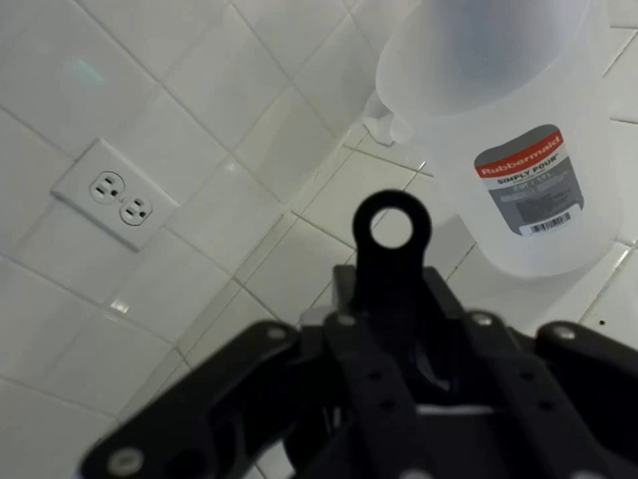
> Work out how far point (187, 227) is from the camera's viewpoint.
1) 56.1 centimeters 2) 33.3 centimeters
1
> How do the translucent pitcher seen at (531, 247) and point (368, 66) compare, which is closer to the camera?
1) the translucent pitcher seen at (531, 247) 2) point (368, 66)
1
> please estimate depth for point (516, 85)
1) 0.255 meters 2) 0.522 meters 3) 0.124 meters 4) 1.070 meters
1
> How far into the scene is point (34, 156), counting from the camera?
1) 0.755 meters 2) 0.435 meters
2
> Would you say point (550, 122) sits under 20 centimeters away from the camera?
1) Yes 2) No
2
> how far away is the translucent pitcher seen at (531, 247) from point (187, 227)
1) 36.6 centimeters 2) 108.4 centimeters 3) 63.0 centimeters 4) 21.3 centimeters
1
